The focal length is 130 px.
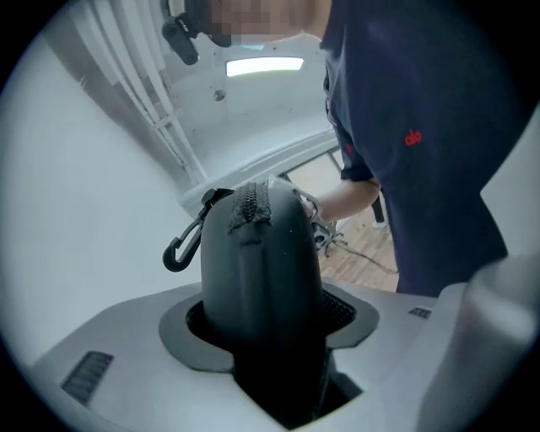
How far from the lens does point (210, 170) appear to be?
2196 millimetres

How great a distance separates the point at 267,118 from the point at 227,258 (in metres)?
3.652

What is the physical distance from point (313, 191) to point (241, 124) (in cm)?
244.2

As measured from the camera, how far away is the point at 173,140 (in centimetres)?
142.3

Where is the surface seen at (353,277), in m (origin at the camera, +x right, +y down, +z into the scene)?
(1.006, 0.749, 1.307)

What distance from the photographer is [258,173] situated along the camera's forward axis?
101.62 inches

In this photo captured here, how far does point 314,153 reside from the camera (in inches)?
118.36

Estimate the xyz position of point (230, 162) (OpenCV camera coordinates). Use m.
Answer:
(-0.799, -1.055, 2.336)

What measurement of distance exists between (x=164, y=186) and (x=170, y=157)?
3.189ft

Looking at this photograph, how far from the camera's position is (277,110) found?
286.1cm

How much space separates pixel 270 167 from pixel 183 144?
173.7 cm

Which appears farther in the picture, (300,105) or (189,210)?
(300,105)

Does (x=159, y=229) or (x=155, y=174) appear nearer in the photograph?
(x=159, y=229)

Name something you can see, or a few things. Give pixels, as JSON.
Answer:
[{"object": "black clip", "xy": [180, 250]}, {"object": "zipper", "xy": [252, 204]}, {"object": "glasses case", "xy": [257, 270]}]

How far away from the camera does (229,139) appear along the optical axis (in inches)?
95.28

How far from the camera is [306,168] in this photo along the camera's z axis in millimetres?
3253

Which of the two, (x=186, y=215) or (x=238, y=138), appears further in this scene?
(x=238, y=138)

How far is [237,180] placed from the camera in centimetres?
229.6
